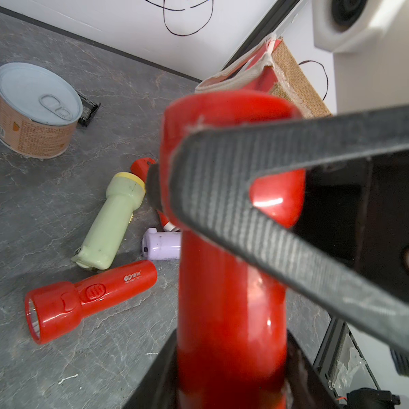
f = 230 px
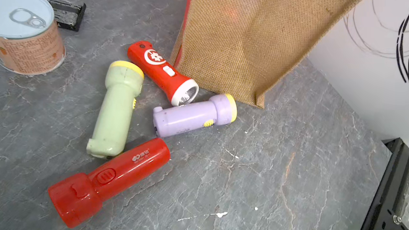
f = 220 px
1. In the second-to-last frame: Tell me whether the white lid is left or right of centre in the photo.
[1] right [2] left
[2] left
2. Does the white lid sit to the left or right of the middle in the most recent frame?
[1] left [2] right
[1] left
